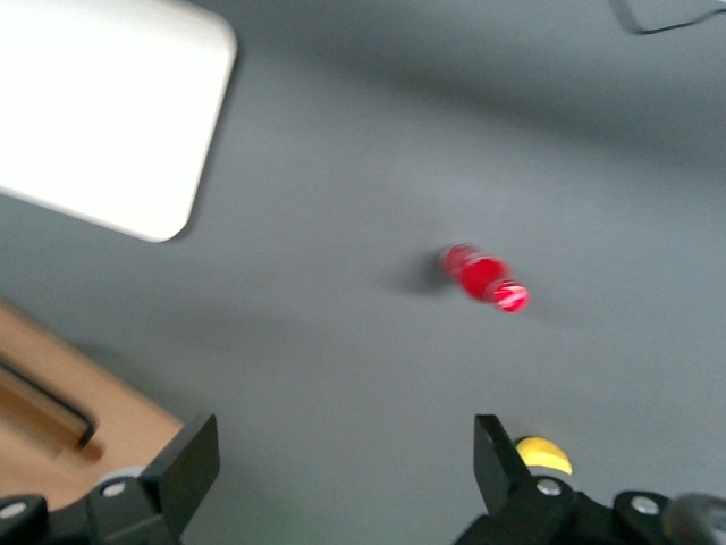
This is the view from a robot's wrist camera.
Estimate depth: point column 124, row 107.
Options: 41 inches | 20 inches

20 inches

What distance separates point column 435, row 444 from the camera?
Options: 52 inches | 25 inches

25 inches

In terms of distance to the camera, which is greater: point column 644, row 228 or point column 587, row 519?
Options: point column 587, row 519 | point column 644, row 228

point column 644, row 228

What's the depth of point column 326, row 124 in this frame?
Options: 36 inches | 21 inches

21 inches

Camera-to-point column 92, row 83 range?
Options: 42 inches | 20 inches

20 inches

distance camera point column 558, row 122
Options: 41 inches | 22 inches

22 inches

